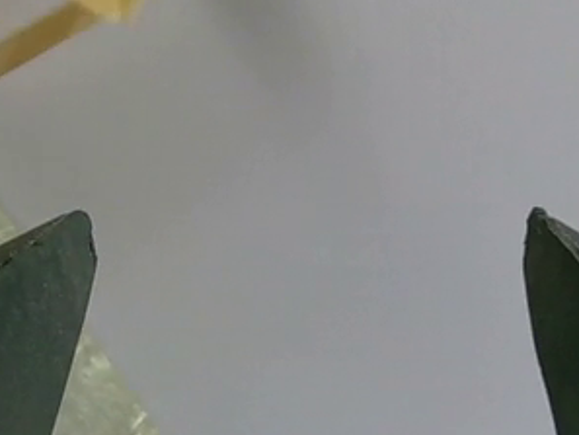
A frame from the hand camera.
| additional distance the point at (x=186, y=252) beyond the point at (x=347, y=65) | 0.115 meters |
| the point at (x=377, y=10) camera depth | 0.566 meters |
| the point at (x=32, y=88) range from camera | 0.659 meters |
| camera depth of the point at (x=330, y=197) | 0.648 meters |
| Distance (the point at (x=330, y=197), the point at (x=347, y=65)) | 0.117 meters |
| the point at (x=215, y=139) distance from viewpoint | 0.646 meters |
